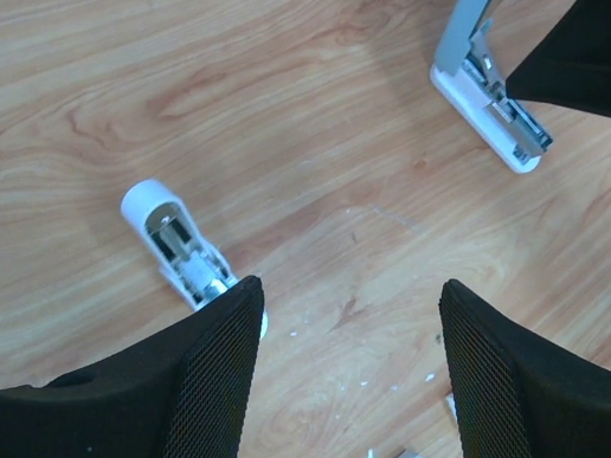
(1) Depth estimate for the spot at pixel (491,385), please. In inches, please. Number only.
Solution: 3.6
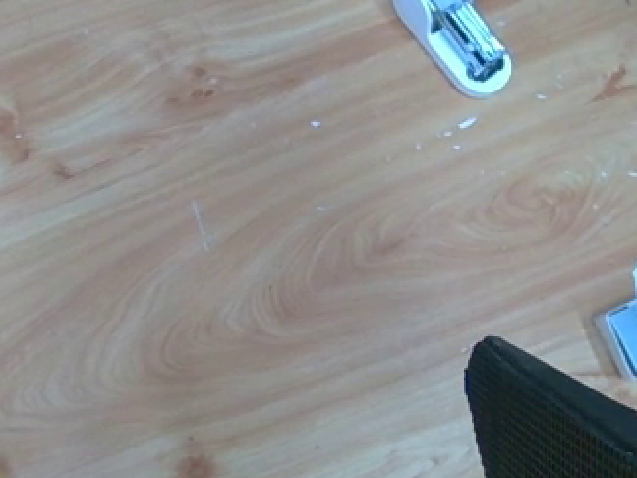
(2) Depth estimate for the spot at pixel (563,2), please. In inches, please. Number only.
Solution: 16.7
